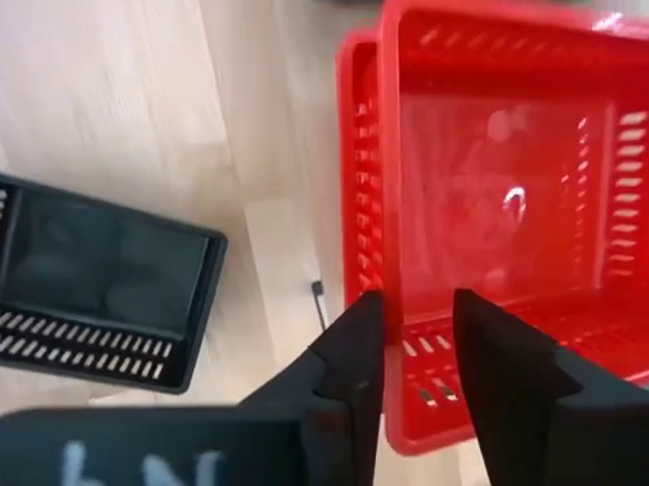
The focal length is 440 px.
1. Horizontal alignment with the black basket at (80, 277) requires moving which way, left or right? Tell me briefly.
Left, that's it.
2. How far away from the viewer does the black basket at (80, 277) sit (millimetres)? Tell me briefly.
The camera is 303 millimetres from the black basket at (80, 277).
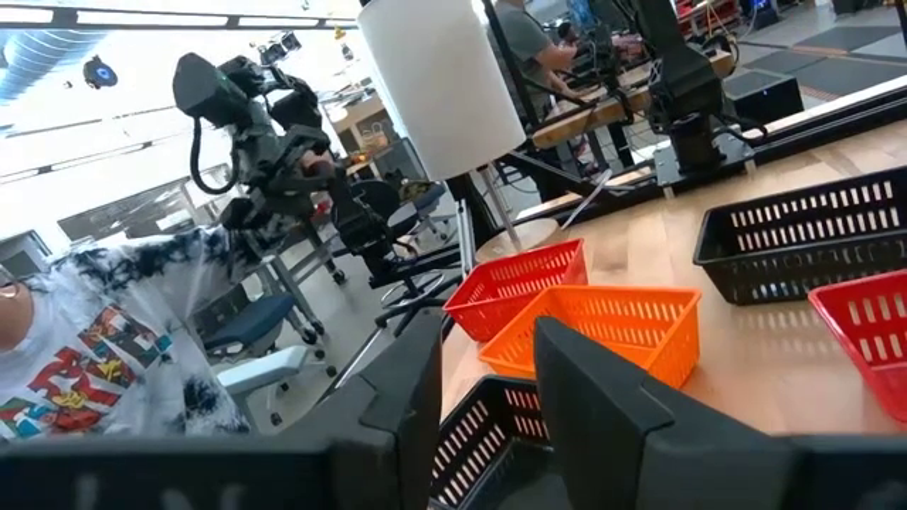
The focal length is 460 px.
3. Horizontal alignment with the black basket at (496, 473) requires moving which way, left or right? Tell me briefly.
Right, that's it.
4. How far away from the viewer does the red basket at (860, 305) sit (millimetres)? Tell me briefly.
The camera is 259 millimetres from the red basket at (860, 305).
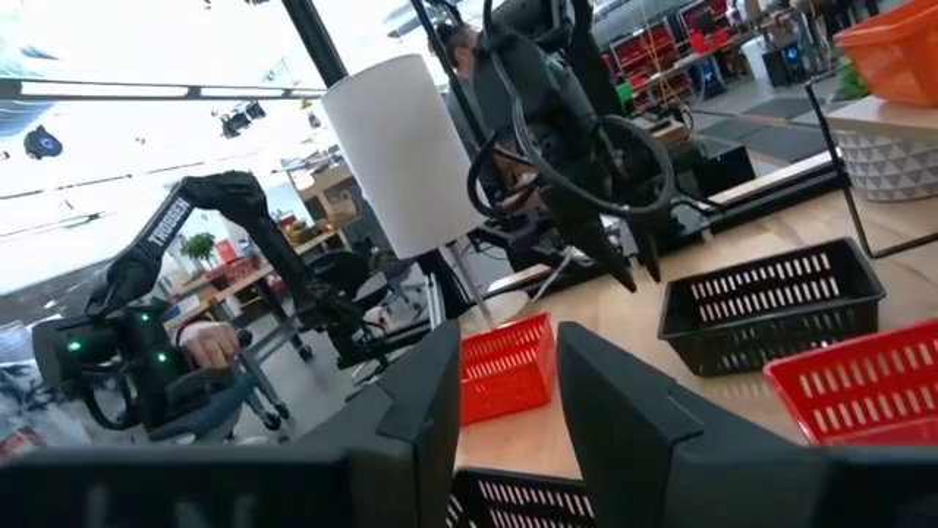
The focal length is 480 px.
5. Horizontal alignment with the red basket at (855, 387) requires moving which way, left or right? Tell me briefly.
Right, that's it.
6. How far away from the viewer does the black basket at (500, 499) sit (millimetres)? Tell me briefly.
The camera is 339 millimetres from the black basket at (500, 499).
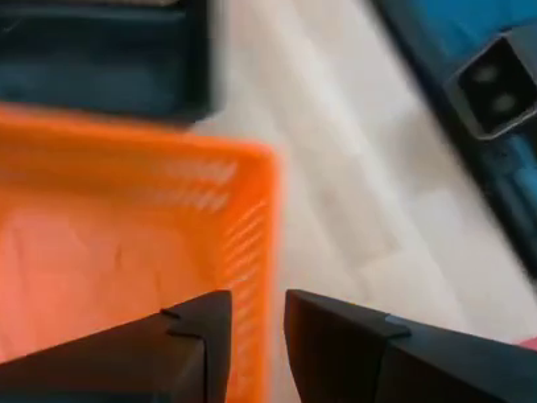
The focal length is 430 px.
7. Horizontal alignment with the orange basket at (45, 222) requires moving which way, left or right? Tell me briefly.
Left, that's it.
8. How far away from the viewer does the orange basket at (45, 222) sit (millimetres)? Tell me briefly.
The camera is 203 millimetres from the orange basket at (45, 222).
